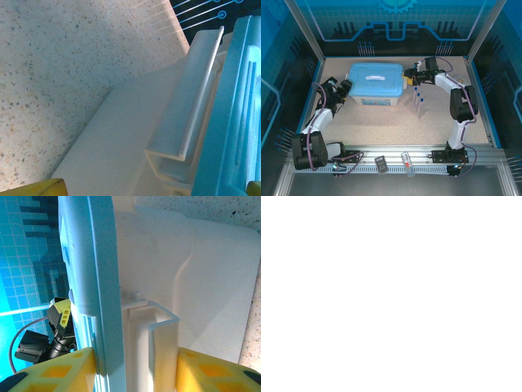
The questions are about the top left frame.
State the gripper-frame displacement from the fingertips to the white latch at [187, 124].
1 inch right, 1 inch up, 1 inch forward
